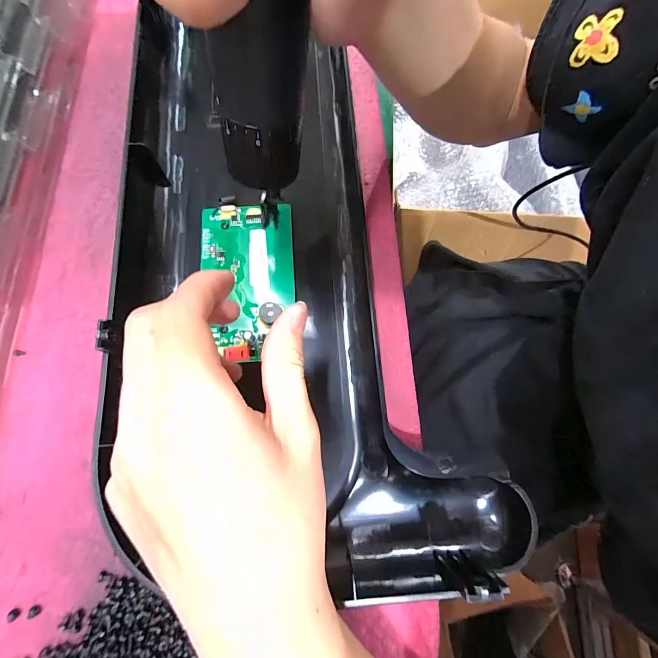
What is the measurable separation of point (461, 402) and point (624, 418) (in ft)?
0.486

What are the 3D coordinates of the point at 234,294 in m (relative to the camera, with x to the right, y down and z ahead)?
(-0.060, -0.022, 0.221)

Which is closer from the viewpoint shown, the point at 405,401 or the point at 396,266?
the point at 405,401

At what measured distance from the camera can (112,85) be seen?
27.2cm

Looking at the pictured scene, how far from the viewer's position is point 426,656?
18.5 cm

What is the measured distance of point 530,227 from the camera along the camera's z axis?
0.544 m

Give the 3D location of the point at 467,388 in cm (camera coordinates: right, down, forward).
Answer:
(14.6, 6.3, 36.6)

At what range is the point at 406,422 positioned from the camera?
0.209 m

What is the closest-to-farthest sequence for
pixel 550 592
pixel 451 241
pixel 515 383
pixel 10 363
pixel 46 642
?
pixel 46 642, pixel 10 363, pixel 515 383, pixel 451 241, pixel 550 592

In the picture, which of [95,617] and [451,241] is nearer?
[95,617]

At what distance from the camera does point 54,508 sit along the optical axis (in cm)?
19.2

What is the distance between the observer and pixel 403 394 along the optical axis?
0.215m

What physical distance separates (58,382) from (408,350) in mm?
216

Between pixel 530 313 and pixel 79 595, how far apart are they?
409 mm

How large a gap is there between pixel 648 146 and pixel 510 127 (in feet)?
0.393

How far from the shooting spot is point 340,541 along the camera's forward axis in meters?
0.180

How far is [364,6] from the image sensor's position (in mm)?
132

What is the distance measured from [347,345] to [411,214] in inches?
14.46

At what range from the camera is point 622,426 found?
23.0 cm

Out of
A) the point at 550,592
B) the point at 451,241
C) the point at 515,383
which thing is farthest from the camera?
the point at 550,592

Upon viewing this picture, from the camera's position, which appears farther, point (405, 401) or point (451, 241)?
point (451, 241)

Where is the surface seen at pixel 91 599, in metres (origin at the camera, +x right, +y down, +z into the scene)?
(-0.123, 0.140, 0.180)

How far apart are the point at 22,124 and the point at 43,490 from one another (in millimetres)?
248
